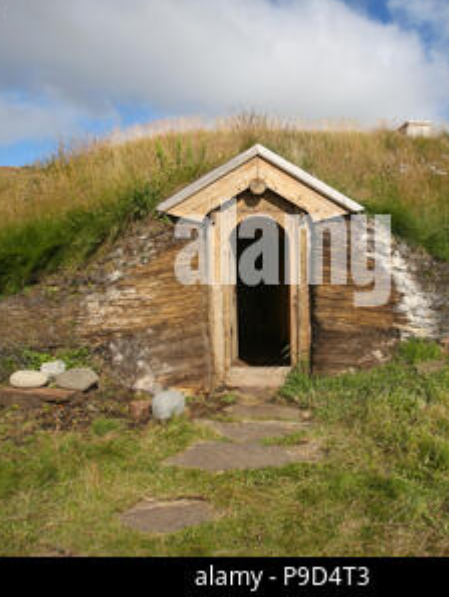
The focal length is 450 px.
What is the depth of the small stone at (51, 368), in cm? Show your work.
Edges: (39, 368), (66, 368)
True size ≈ 35.7 cm
Apparent size = 66 − 39 = 27 px
Depth = focal length × true size / apparent size = 450 × 35.7 / 27 = 595.0 cm
